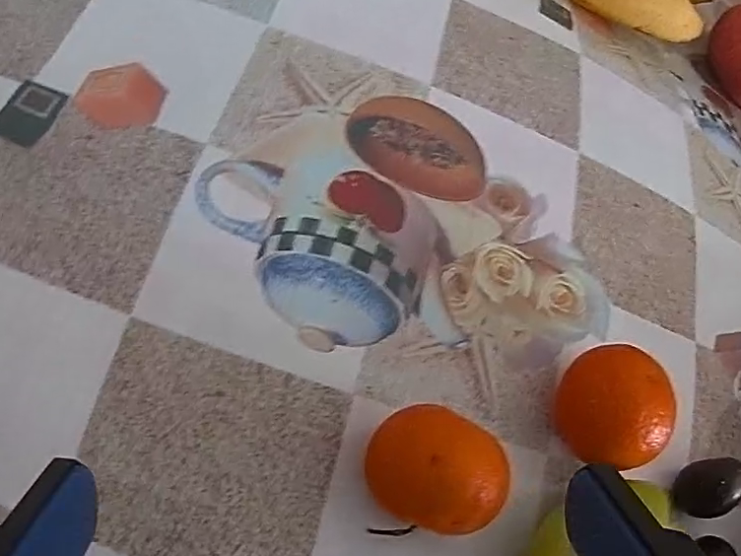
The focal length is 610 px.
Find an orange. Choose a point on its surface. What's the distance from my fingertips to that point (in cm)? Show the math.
Where the fingertips would meet: at (327, 448), depth: about 13.1 cm
Orange: at (435, 469), depth: about 13.4 cm
Ahead = object depth - fingertip depth = 13.4 - 13.1 = 0.3 cm
Right of the fingertips: about 2.5 cm
Down from the fingertips: about 0.7 cm
Total distance = sqrt(ahead^2 + right^2 + down^2) = sqrt(0.3^2 + 2.5^2 + 0.7^2) = 2.6 cm
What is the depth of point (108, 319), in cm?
16.0
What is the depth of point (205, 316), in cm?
16.8
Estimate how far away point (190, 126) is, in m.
0.189
